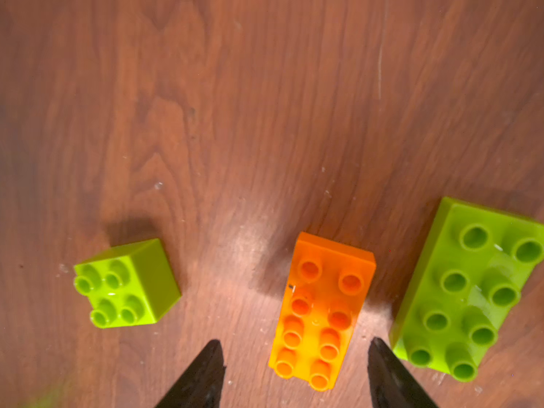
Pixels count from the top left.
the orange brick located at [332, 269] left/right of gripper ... right
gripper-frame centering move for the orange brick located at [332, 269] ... 1.2 cm to the right, 3.0 cm up
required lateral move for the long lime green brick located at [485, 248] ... right
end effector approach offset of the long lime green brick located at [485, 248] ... 0.7 cm
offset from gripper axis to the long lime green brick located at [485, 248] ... 6.2 cm to the right, 4.2 cm up
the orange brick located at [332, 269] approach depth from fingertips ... 1.1 cm
